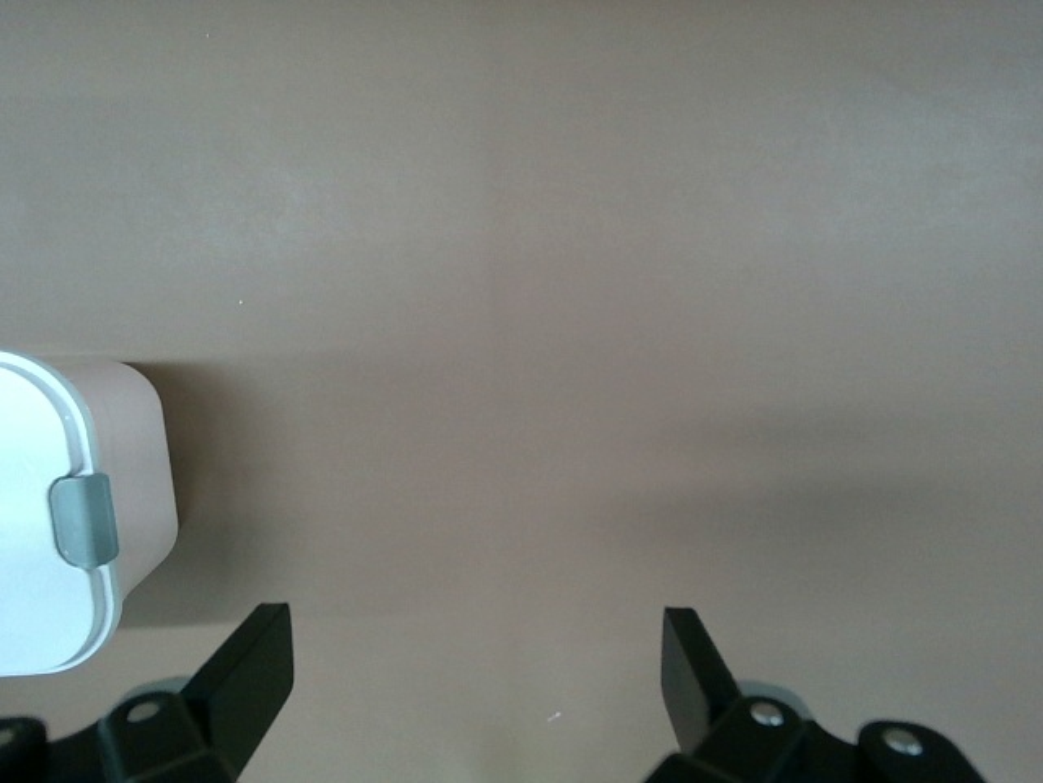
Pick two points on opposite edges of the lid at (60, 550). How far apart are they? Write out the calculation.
Physical size ≈ 20.5 cm
Edges: (60, 376), (60, 669)
Size in the image = 669 - 376 = 293 px
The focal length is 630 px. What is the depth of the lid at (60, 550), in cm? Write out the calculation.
Depth = focal length × physical size / size in the image = 630 × 20.5 / 293 = 44.1 cm
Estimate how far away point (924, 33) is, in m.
0.51
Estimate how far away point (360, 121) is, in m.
0.53
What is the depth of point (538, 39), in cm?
51.5
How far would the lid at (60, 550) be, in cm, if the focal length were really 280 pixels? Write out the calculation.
Depth = focal length × physical size / size in the image = 280 × 20.5 / 293 = 19.6 cm
